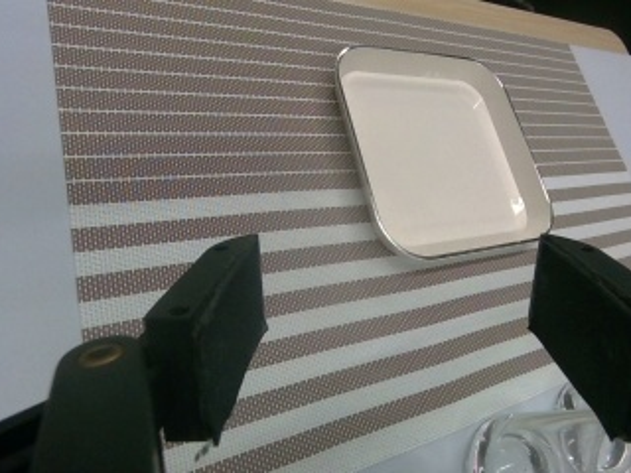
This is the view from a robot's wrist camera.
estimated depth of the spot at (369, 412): 22 centimetres
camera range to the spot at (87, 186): 21 centimetres
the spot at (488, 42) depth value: 37 centimetres
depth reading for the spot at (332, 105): 28 centimetres
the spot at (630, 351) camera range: 7 centimetres
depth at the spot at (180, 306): 7 centimetres
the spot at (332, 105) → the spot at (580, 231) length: 23 centimetres
